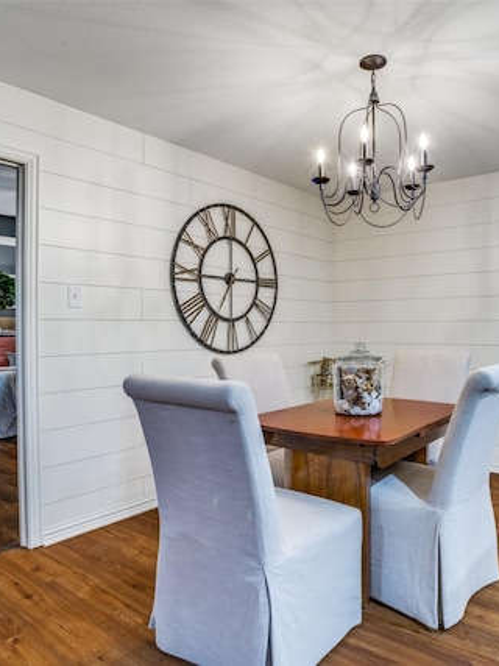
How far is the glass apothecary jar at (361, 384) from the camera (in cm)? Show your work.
Edges: (358, 342), (358, 416)
Actual size ≈ 33.4 cm
Size in pixels = 416 - 342 = 74 px
Focal length ≈ 500 px
Distance = focal length * actual size / size in pixels = 500 * 33.4 / 74 = 225.7 cm
